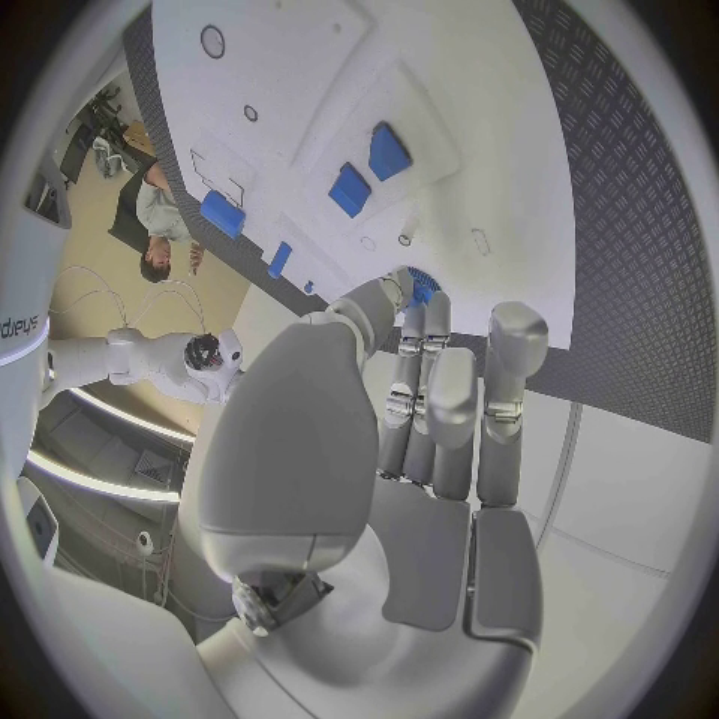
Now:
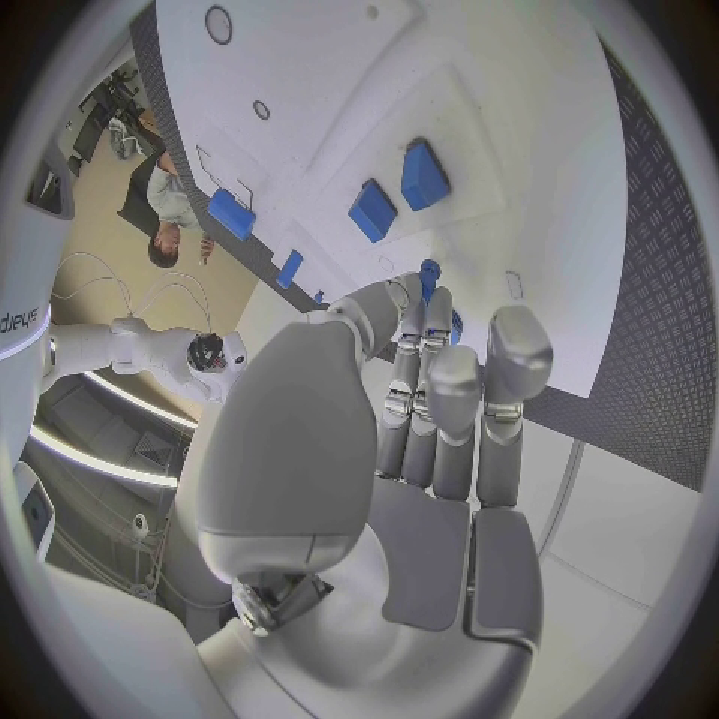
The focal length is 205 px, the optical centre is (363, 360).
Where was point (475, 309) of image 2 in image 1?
[450, 271]
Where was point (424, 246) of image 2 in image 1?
[398, 219]
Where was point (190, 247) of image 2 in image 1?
[181, 260]
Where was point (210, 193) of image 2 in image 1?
[201, 198]
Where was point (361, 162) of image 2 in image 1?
[337, 150]
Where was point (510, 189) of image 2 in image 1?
[462, 154]
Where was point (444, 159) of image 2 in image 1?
[403, 137]
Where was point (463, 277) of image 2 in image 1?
[435, 242]
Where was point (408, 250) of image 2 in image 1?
[385, 226]
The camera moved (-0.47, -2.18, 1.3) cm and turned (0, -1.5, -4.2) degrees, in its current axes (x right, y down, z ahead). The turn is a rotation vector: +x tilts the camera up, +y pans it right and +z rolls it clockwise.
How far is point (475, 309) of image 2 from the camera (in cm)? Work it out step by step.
In image 1: (450, 271)
Lens distortion: too large to triangulate
Depth ≈ 14.4 cm
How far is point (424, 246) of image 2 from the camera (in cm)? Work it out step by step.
In image 1: (398, 219)
Lens distortion: too large to triangulate
Depth ≈ 12.5 cm
